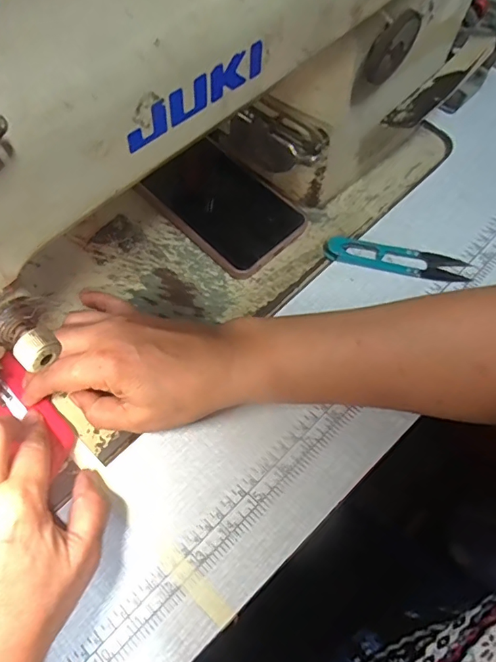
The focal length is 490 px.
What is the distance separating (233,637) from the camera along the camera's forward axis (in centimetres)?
43.9

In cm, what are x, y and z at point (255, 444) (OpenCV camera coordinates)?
(0.1, 7.5, 32.6)

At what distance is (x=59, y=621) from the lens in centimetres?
23.8

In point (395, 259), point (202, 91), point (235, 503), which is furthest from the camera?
point (395, 259)

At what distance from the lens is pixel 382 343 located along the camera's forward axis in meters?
0.28

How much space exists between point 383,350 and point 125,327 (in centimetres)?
14.6

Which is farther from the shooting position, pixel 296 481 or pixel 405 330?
pixel 296 481

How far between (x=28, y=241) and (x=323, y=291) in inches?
9.53

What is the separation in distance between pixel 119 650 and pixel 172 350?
6.87 inches

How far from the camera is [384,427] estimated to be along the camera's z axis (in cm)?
34.5

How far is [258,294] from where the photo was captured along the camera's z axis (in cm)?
37.6

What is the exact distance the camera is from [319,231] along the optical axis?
0.41 metres

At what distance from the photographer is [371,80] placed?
31.0cm

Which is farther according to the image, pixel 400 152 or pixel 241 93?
pixel 400 152

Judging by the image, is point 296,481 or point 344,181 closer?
point 296,481

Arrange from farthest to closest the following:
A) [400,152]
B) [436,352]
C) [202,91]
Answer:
[400,152] → [436,352] → [202,91]

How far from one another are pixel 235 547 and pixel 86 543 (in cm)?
9.2

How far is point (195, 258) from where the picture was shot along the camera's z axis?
1.259ft

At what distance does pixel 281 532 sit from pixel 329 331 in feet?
0.41

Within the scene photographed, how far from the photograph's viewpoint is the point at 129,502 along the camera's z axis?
0.30 m

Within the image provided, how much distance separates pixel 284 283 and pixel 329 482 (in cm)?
14.6

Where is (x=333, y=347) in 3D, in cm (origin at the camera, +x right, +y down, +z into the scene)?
(4.4, 1.0, 29.1)

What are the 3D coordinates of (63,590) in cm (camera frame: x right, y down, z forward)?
(-9.7, 13.6, 23.9)
